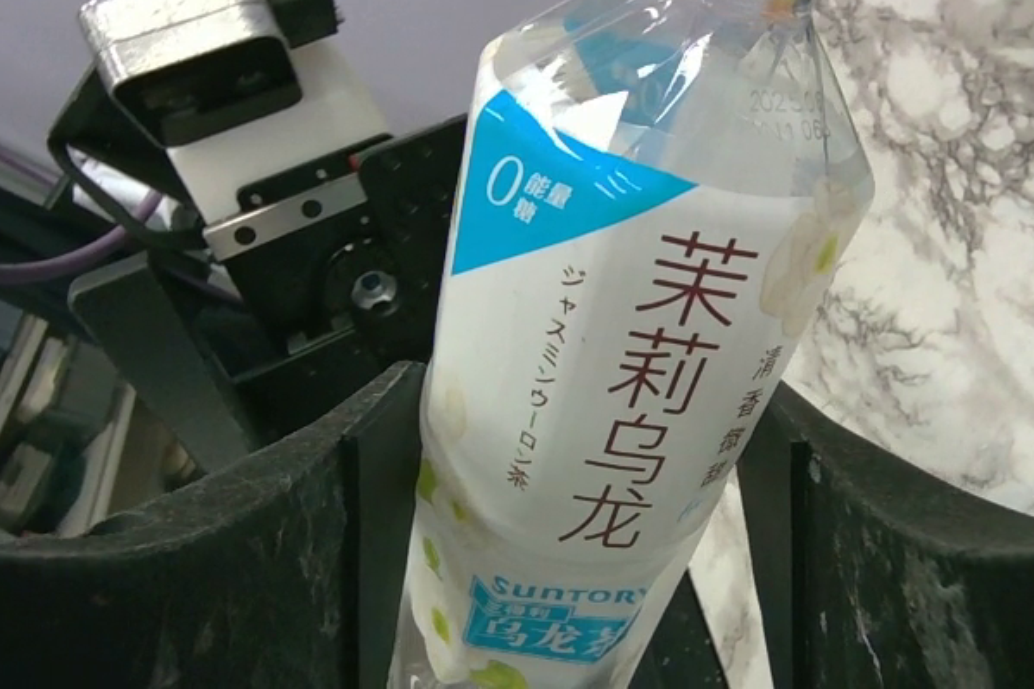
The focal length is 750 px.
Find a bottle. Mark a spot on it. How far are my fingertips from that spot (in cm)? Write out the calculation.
Where the fingertips would meet: pixel (578, 372), depth ≈ 14.9 cm
Bottle: pixel (665, 180), depth ≈ 8.2 cm
Ahead = object depth - fingertip depth = 8.2 - 14.9 = -6.7 cm
Right of the fingertips ≈ 1.3 cm
Down from the fingertips ≈ -2.9 cm
Distance = sqrt(ahead^2 + right^2 + down^2) = sqrt((-6.7)^2 + 1.3^2 + (-2.9)^2) = 7.4 cm
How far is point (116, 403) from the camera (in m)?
2.224
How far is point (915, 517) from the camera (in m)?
0.071
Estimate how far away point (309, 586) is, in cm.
8.6
